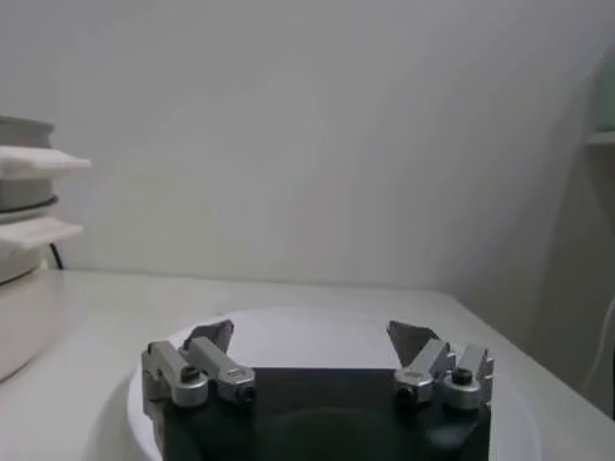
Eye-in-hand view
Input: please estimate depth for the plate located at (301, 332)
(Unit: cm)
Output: About 45.6 centimeters from the camera.
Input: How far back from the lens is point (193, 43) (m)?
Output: Around 0.609 meters.
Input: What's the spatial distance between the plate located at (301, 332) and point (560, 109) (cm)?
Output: My estimate is 57.4 centimeters.
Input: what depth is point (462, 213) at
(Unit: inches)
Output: Estimated at 27.8 inches.
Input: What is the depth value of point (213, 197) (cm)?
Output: About 65.8 centimeters from the camera.
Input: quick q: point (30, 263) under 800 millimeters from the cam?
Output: Yes
